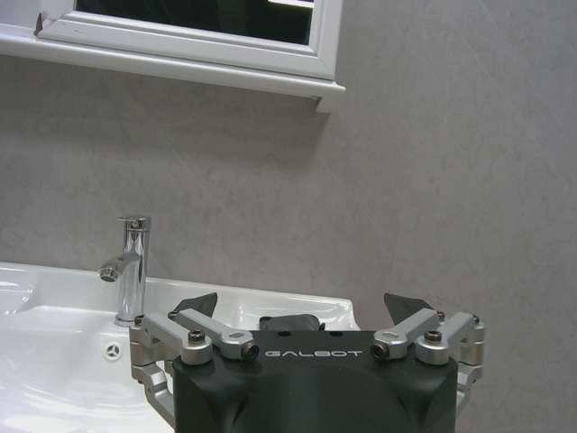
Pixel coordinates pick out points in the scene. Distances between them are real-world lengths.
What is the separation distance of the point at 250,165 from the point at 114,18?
0.318m

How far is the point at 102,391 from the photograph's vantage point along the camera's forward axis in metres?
0.523

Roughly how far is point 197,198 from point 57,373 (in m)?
0.353

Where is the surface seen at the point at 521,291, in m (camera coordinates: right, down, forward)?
(0.478, 0.146, 0.703)

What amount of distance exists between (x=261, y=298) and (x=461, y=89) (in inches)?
22.05

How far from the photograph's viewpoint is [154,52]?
0.553m

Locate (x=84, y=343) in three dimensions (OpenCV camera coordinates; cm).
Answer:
(-31.1, 19.3, 54.5)

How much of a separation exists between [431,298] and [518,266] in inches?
7.44

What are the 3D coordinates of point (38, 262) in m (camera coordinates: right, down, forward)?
(-0.463, 0.080, 0.658)

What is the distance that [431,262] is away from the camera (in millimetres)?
693

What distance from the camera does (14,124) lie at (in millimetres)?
648

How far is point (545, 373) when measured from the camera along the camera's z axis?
71.2cm

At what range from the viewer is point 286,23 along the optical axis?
23.16 inches

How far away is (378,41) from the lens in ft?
2.209

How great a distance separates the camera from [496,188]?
0.694 m

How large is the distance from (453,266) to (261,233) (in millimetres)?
385

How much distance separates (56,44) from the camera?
539 mm

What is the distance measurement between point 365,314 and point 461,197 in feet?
0.977
